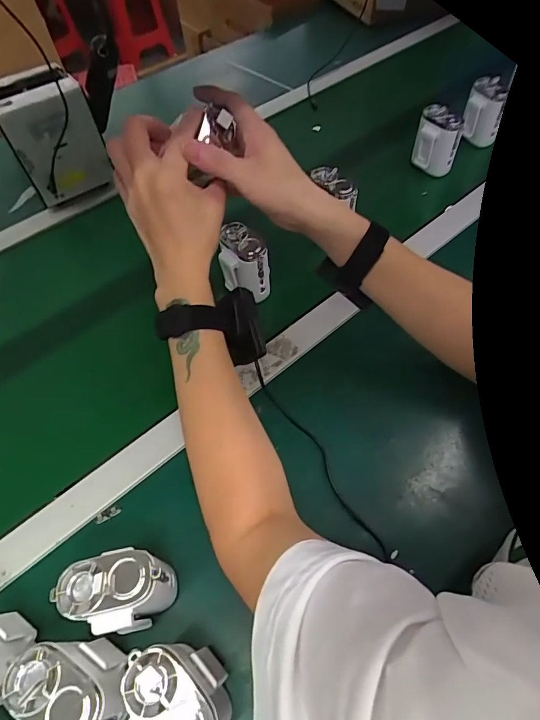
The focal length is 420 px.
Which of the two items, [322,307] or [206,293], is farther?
[322,307]

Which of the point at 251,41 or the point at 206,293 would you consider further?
the point at 251,41

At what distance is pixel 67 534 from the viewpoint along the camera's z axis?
0.393 meters

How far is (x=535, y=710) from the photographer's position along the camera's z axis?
111mm

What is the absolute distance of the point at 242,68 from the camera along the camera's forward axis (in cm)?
94.5

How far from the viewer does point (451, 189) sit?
0.698m

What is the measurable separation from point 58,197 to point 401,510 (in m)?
0.660

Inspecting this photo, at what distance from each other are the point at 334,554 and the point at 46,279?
0.587 meters

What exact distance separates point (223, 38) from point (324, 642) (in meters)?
1.459

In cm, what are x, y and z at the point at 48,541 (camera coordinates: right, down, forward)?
(-20.6, 16.9, 38.9)

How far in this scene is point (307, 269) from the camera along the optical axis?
606 mm

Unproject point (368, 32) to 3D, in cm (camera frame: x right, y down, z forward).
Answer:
(21.9, -72.8, 93.1)

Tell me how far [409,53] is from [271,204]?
826mm

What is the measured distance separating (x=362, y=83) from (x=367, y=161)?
0.279 meters

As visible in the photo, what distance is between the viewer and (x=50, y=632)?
34.7 cm

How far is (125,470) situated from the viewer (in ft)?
1.396

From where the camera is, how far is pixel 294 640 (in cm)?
20.3

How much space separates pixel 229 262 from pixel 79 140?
35.0 centimetres

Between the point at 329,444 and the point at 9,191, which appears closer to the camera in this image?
the point at 329,444

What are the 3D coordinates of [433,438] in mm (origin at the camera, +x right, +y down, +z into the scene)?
(168, 81, 431)

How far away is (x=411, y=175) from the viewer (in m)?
0.697

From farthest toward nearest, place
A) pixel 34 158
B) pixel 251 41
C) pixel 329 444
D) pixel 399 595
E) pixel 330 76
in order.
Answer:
pixel 251 41 > pixel 330 76 > pixel 34 158 > pixel 329 444 > pixel 399 595

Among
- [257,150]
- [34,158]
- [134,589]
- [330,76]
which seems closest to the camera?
[134,589]
